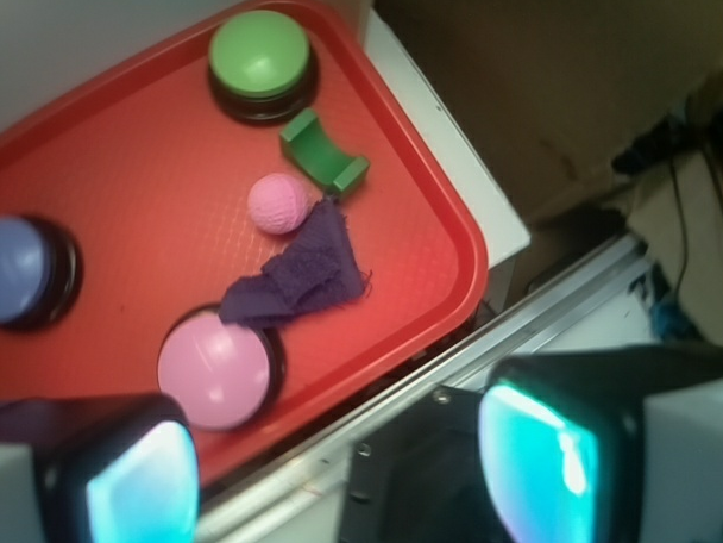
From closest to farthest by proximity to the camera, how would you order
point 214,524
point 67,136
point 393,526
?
point 393,526, point 214,524, point 67,136

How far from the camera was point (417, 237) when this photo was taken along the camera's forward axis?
29.6cm

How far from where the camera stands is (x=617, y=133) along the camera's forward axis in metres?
0.27

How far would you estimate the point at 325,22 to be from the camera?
305mm

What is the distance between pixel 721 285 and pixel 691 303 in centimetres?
3.5

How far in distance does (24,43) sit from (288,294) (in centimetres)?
26.4

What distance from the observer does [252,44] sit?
275 millimetres

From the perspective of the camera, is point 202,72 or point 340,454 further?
point 202,72

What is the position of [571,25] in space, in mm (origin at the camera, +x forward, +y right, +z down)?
(245, 136, -158)

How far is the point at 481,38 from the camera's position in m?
0.31

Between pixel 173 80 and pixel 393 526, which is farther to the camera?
pixel 173 80

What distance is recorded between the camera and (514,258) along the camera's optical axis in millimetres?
317

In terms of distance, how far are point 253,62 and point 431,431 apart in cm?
27.8

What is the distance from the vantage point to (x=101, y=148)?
11.36 inches

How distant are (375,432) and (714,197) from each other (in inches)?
12.79

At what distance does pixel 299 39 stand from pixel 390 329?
0.22 meters

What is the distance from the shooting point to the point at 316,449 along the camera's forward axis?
0.845ft

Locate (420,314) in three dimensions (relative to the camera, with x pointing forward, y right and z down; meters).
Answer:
(0.289, 0.043, 0.032)

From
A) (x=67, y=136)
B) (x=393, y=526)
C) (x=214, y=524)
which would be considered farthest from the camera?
(x=67, y=136)

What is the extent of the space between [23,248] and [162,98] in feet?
0.50

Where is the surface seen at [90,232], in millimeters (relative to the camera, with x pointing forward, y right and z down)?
(278, -203, -29)

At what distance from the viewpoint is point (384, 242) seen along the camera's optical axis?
11.54 inches
